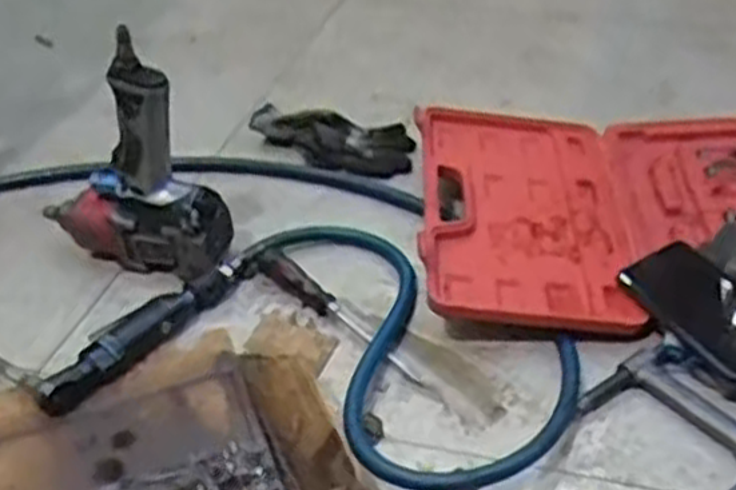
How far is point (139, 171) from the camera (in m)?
0.871
